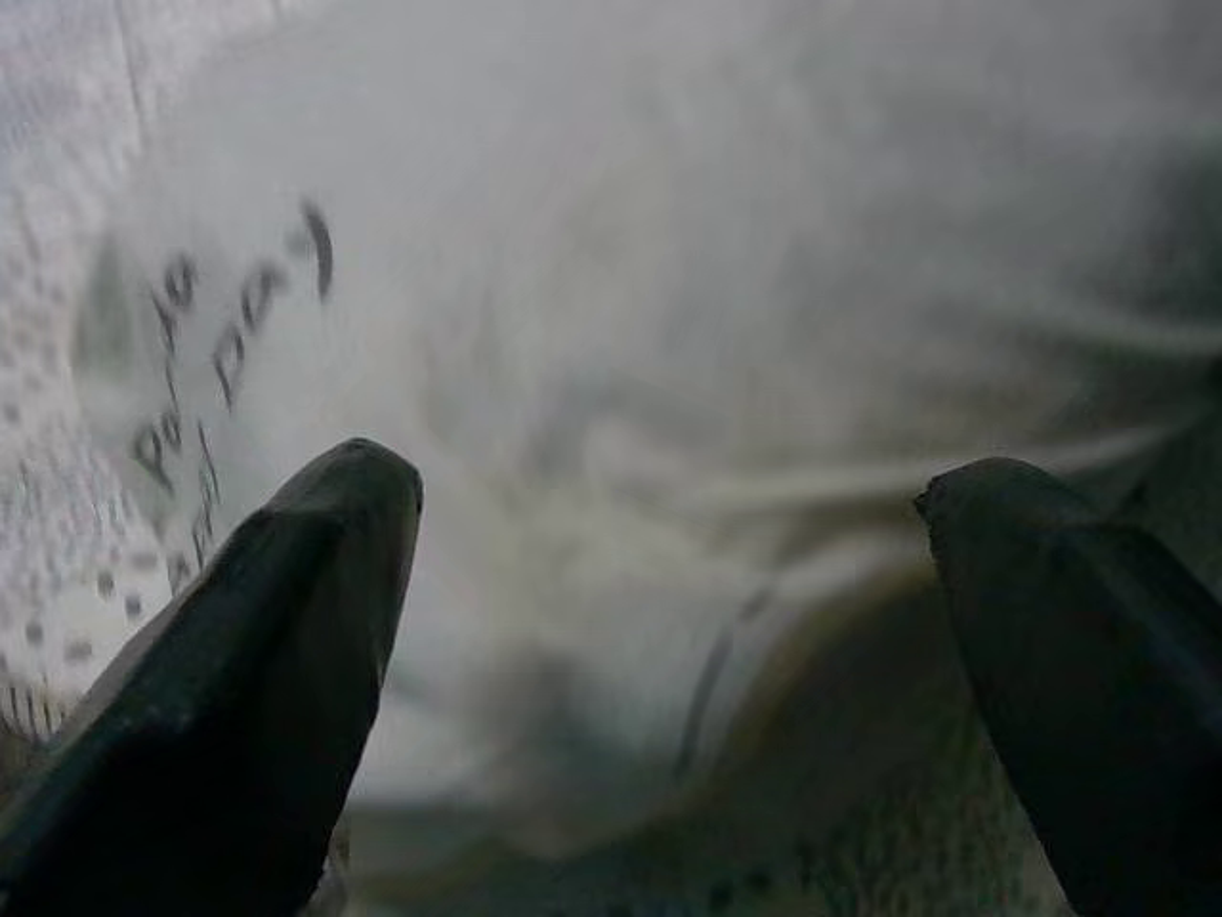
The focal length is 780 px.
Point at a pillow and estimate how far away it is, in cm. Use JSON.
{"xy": [680, 277], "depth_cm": 16.0}
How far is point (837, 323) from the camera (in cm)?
15.6
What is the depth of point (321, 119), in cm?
21.6
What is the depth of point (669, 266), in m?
0.161
